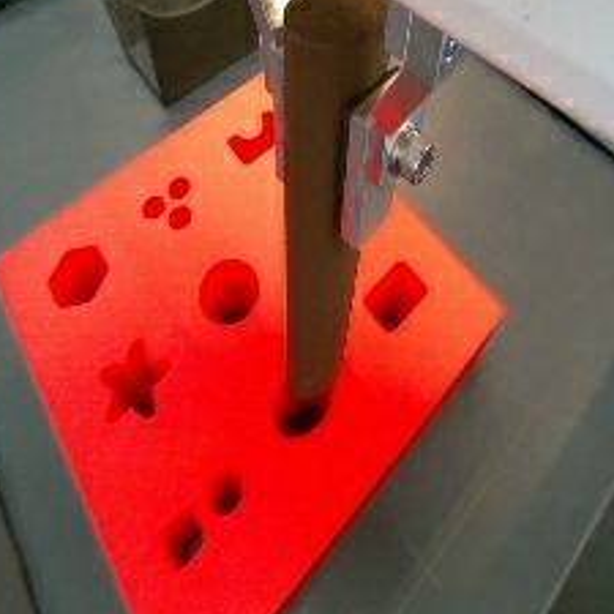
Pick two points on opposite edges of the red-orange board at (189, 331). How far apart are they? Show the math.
True size ≈ 23.2 cm
Edge pixels: (68, 210), (361, 503)
Apparent size = √((361 − 68)² + (503 − 210)²) = 414 px
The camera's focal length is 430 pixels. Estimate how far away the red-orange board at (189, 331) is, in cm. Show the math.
Depth = focal length × true size ÷ apparent size = 430 × 23.2 ÷ 414 = 24.1 cm
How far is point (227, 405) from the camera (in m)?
0.23
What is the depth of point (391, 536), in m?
0.25
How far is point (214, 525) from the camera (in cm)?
20.5
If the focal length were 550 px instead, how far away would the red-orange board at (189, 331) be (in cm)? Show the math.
Depth = focal length × true size ÷ apparent size = 550 × 23.2 ÷ 414 = 30.8 cm
